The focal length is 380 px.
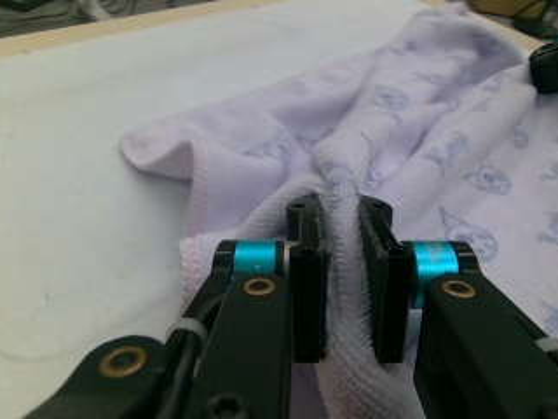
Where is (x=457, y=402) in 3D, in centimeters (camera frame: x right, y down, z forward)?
(3.1, 3.4, 6.4)

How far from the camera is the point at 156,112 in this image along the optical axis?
0.790 feet

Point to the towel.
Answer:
[452, 157]

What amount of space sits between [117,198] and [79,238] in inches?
1.07

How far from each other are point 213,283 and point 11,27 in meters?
2.017

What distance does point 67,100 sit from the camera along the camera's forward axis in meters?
0.241

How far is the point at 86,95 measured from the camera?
9.69 inches

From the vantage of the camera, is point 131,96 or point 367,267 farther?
point 131,96

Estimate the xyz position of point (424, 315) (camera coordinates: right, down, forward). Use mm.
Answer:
(28, 20, 72)

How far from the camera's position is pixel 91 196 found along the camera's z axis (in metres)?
0.189

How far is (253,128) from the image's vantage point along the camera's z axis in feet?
0.666

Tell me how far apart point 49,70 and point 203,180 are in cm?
17.7

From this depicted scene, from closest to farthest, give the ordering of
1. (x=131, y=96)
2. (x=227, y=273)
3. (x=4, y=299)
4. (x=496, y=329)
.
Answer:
(x=496, y=329) → (x=227, y=273) → (x=4, y=299) → (x=131, y=96)

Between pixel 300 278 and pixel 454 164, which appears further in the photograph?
pixel 454 164

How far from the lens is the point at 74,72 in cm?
26.4

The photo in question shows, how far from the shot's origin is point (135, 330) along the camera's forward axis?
0.146 meters

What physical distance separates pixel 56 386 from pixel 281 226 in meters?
0.096

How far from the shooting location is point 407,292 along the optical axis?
0.075 metres
